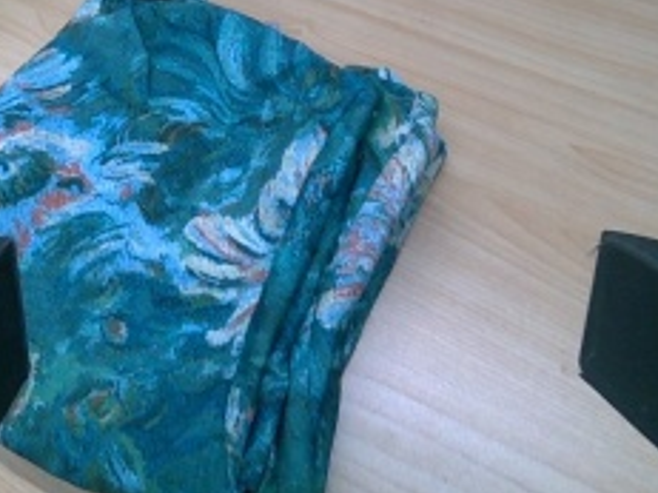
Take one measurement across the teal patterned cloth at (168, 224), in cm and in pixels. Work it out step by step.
True size ~ 19.6 cm
Endpoints: (20, 454), (289, 38)
Size in pixels = sqrt((289 - 20)**2 + (454 - 38)**2) = 495 px
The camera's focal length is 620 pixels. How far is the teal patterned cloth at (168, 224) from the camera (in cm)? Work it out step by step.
Depth = focal length * true size / size in pixels = 620 * 19.6 / 495 = 24.5 cm
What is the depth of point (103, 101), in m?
0.27
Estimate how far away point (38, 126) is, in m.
0.27
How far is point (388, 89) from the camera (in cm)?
29.0
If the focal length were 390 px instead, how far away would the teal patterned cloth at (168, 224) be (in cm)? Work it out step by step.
Depth = focal length * true size / size in pixels = 390 * 19.6 / 495 = 15.4 cm
